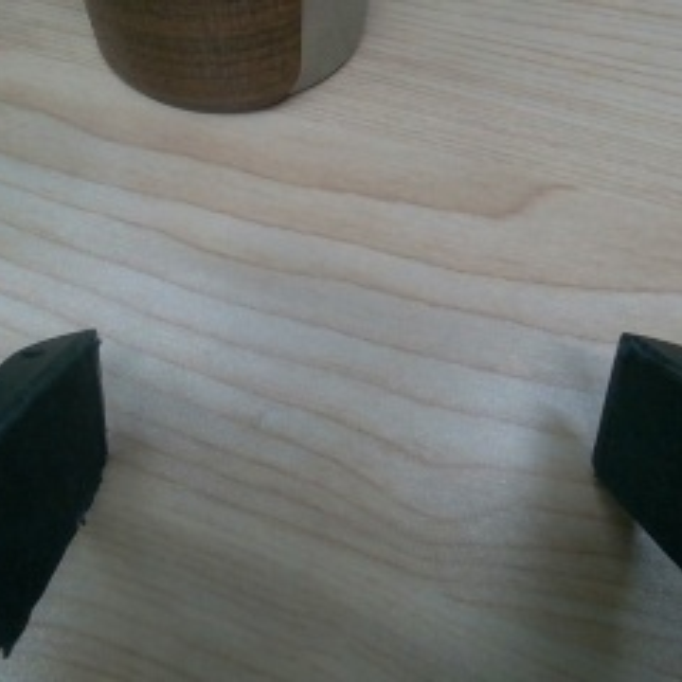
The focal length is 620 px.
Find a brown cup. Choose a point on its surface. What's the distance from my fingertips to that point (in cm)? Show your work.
Where the fingertips would meet: at (337, 388), depth: about 11.2 cm
Brown cup: at (220, 55), depth: about 12.3 cm
Ahead = object depth - fingertip depth = 12.3 - 11.2 = 1.1 cm
Right of the fingertips: about -2.2 cm
Down from the fingertips: about -6.6 cm
Total distance = sqrt(ahead^2 + right^2 + down^2) = sqrt(1.1^2 + (-2.2)^2 + (-6.6)^2) = 7.0 cm
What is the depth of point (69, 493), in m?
0.08
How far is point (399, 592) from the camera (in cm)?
9.2
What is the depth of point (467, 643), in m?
0.09
